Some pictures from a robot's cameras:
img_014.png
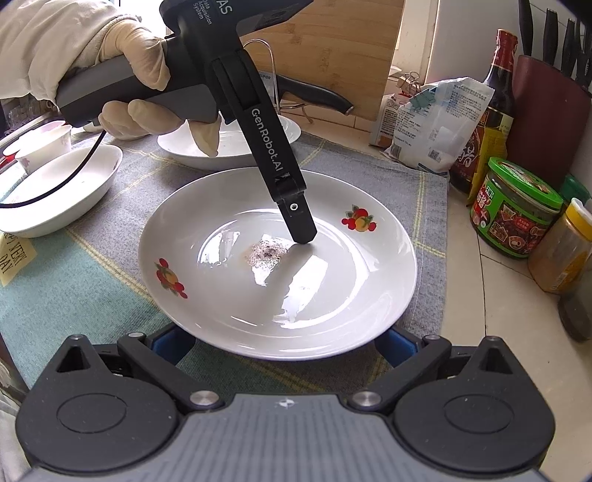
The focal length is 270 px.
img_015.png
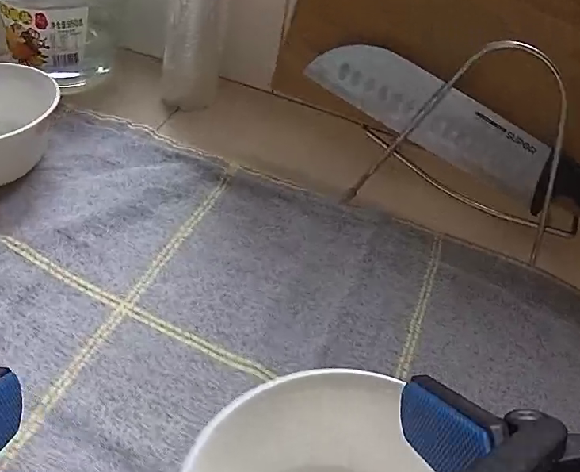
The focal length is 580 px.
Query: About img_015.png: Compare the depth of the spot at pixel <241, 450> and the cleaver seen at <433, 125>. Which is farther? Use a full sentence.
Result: Looking at the spot at pixel <241, 450> and the cleaver seen at <433, 125>, the one further back is the cleaver seen at <433, 125>.
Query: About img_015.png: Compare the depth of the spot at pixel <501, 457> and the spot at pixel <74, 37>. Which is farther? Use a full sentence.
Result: Between the spot at pixel <74, 37> and the spot at pixel <501, 457>, the one that lies farther from the camera is the spot at pixel <74, 37>.
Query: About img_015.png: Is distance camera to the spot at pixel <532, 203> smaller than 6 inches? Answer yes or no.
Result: No
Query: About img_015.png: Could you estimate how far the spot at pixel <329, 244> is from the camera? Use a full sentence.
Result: The photo places the spot at pixel <329, 244> at a depth of 15.0 inches.
